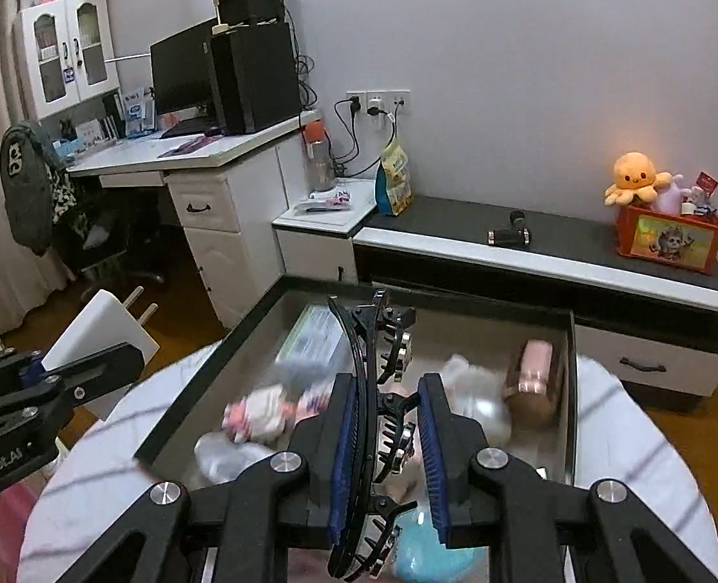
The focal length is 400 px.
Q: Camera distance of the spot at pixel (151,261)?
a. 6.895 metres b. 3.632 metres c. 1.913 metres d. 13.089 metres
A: c. 1.913 metres
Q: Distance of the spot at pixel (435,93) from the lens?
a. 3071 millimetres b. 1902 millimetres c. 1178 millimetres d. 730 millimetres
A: c. 1178 millimetres
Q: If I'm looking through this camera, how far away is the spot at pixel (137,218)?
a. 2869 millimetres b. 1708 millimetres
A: b. 1708 millimetres
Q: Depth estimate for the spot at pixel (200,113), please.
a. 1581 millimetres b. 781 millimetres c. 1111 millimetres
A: a. 1581 millimetres
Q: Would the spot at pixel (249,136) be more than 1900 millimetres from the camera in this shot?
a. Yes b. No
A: b. No
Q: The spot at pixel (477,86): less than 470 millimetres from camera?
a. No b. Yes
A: a. No
